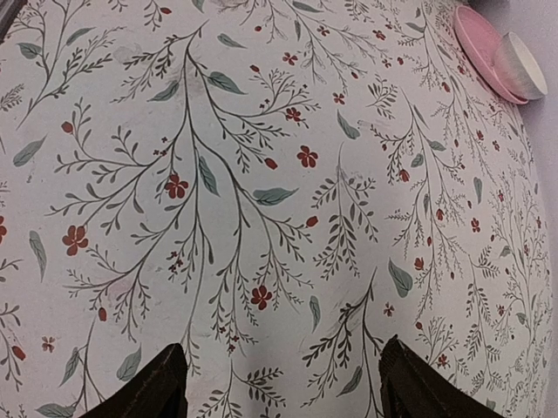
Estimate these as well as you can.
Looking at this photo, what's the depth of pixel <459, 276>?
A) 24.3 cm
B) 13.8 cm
A
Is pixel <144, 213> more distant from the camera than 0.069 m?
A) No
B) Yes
B
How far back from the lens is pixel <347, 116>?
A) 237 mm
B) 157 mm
A
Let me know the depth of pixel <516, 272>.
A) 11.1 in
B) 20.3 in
A
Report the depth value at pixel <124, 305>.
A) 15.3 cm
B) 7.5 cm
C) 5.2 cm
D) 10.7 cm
A
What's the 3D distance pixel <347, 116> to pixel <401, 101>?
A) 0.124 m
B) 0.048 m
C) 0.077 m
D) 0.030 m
C
